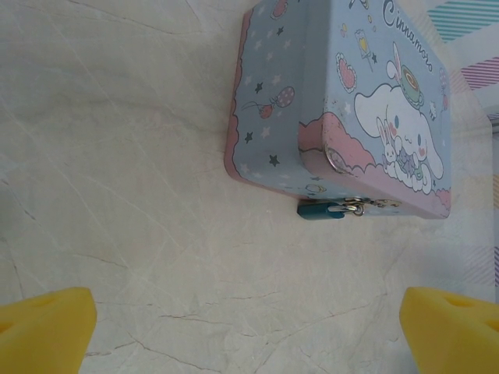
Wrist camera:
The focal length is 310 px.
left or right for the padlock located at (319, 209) Right.
